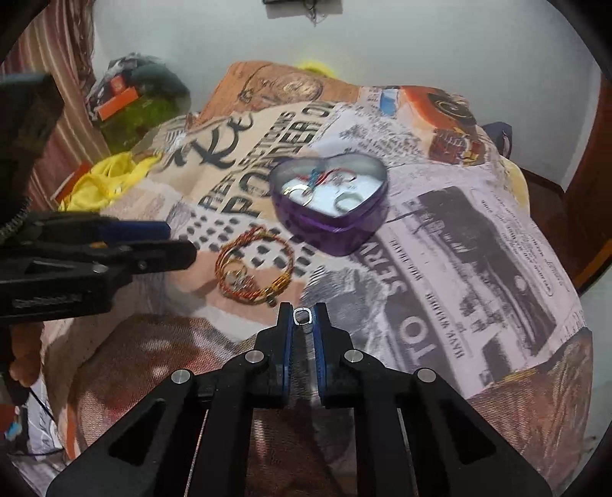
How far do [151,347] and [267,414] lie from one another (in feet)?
0.27

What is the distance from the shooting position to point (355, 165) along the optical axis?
0.658ft

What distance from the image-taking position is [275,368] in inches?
2.95

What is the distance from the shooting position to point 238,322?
141mm

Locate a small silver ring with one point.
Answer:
[303, 316]

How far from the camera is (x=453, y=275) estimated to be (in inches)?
5.30

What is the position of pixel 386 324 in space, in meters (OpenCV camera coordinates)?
(0.050, 0.040, 0.123)

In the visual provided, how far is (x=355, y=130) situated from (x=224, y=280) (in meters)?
0.25

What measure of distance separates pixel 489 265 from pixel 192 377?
19.4 cm

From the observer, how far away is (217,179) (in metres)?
0.25

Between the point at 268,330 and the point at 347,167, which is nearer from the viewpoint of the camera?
the point at 268,330

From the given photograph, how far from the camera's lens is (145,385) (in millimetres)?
104

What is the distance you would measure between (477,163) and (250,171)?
12.95 inches

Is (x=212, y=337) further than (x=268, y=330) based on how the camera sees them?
Yes

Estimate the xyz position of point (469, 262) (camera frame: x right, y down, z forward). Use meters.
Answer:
(0.124, 0.007, 0.139)

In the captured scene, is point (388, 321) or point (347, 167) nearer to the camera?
point (388, 321)

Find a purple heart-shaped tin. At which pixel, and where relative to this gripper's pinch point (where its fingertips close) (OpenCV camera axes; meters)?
(337, 226), offset (0.023, -0.053, 0.018)

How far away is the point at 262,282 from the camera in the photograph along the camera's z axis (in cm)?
15.9

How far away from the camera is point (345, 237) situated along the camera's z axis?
153mm
